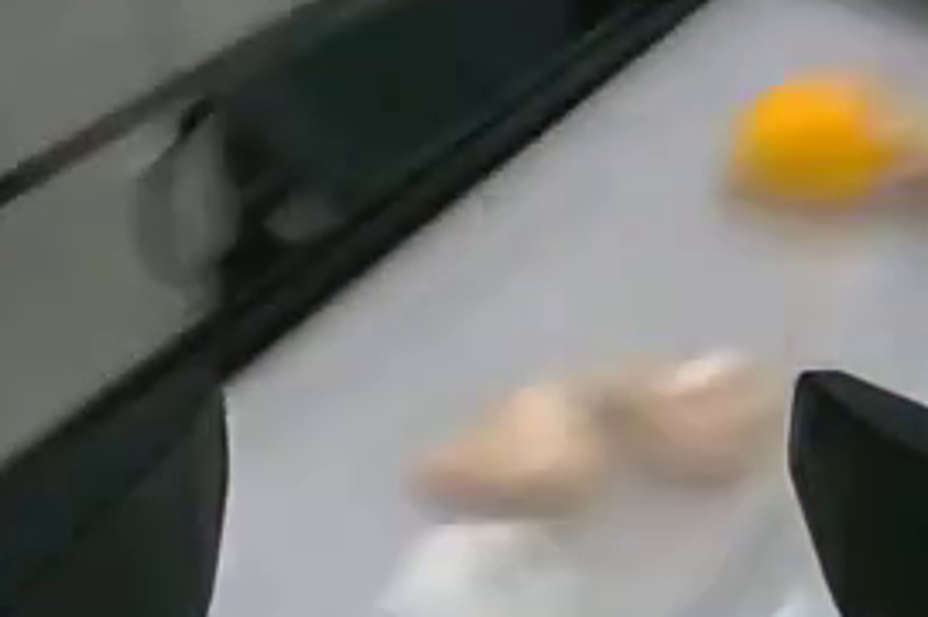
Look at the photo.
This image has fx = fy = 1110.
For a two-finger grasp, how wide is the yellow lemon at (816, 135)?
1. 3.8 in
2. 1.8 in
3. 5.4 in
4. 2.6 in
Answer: 4
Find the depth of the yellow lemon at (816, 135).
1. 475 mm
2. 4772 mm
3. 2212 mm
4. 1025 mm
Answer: 1
